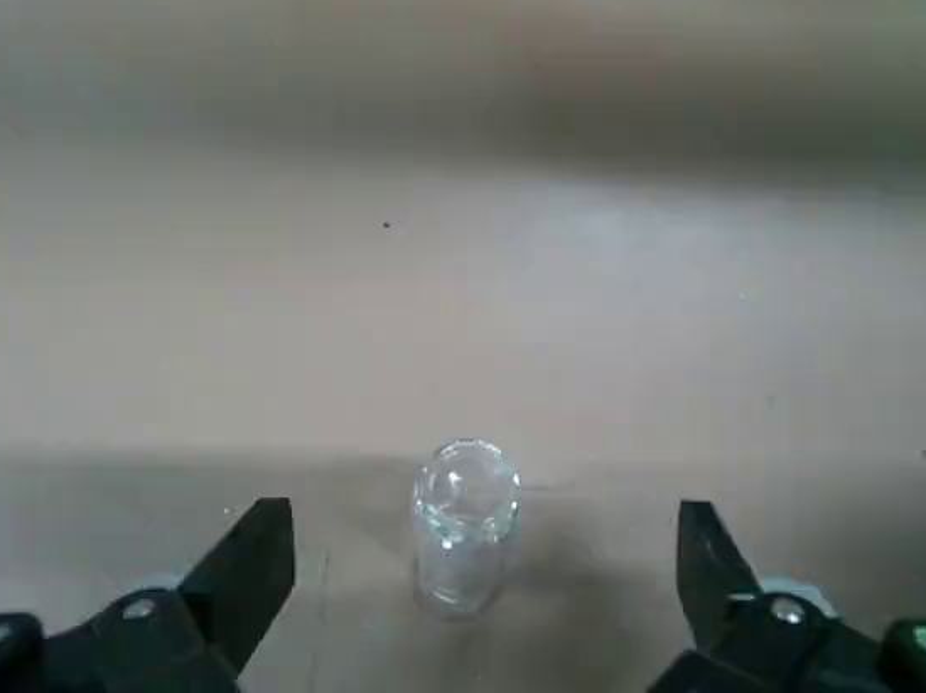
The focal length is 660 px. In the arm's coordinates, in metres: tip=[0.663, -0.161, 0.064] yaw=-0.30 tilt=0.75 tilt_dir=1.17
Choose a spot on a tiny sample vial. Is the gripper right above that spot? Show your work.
Tiny sample vial: at (466, 491)
Where the gripper would land: (488, 521)
Offset right in the picture ~ -0.006 m
Offset up in the picture ~ 0.006 m
Picture right, in the arm's axes = (cos(yaw), sin(yaw)) = (cos(-0.30), sin(-0.30)) = (0.955, -0.296)
Picture up, in the arm's axes = (-sin(yaw), cos(yaw)) = (0.296, 0.955)
Move = offset right * picture right + offset up * picture up = -0.006 * (0.955, -0.296) + 0.006 * (0.296, 0.955) = (-0.004, 0.008) m
Target = tip + move = (0.663, -0.161) + (-0.004, 0.008) = (0.659, -0.153) m
Distance to move = sqrt((-0.004)**2 + 0.008**2) = 0.009 m
Lined up (within 0.02 m)? 0.009 < 0.02, so yes
